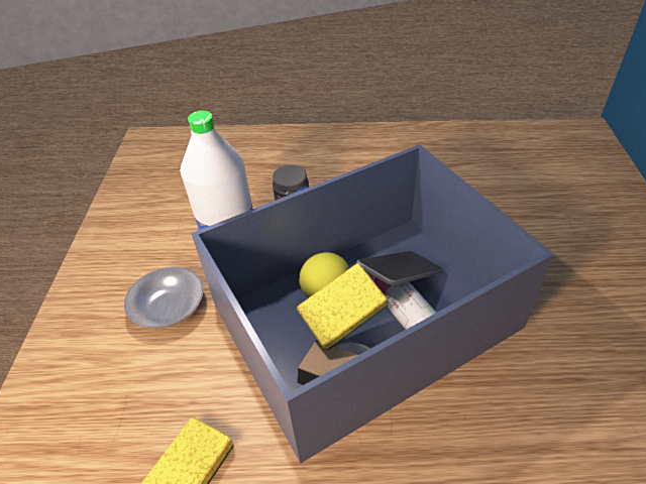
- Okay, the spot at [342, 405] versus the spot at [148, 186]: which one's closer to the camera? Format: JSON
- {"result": "spot at [342, 405]"}
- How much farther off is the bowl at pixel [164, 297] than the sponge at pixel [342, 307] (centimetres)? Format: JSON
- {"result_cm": 15.7}
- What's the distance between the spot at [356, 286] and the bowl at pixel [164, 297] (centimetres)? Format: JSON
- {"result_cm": 34.5}
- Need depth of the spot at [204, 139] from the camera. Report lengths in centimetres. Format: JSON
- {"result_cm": 69.4}
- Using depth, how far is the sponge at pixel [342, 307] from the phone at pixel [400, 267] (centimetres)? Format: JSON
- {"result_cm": 14.7}
